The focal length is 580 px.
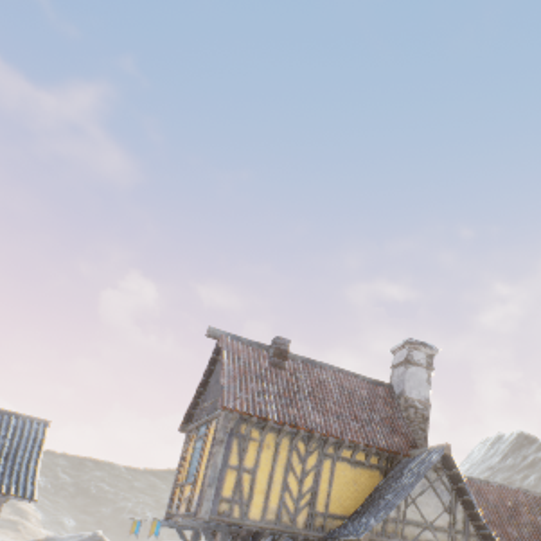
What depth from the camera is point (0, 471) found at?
21.1 m

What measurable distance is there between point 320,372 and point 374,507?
5.52 meters

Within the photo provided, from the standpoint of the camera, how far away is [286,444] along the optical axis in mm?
17045

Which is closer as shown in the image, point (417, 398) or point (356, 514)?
point (356, 514)

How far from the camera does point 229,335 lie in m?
19.9

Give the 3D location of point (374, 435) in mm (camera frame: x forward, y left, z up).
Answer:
(18200, -3516, -5610)

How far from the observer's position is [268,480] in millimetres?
16430

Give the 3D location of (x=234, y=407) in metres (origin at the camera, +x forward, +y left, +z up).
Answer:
(16.55, 0.89, -4.06)

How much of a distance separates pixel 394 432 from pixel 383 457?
4.24 feet

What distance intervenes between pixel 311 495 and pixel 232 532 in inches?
97.8

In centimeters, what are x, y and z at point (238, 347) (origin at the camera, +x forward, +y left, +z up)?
(1954, 89, -278)

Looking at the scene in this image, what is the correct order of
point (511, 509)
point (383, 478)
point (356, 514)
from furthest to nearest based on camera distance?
point (511, 509)
point (383, 478)
point (356, 514)

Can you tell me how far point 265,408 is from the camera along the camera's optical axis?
17.1 metres

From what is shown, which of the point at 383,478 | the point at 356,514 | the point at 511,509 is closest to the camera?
the point at 356,514

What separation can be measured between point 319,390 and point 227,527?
528 cm

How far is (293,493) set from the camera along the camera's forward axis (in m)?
16.6

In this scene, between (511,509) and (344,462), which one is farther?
(511,509)

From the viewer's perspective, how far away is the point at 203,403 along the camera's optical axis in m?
19.8

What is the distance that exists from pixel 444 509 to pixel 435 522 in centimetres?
49

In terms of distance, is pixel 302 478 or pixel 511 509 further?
pixel 511 509

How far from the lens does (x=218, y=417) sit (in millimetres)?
17042

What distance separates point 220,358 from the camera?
18843mm

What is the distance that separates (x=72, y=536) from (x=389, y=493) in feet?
187
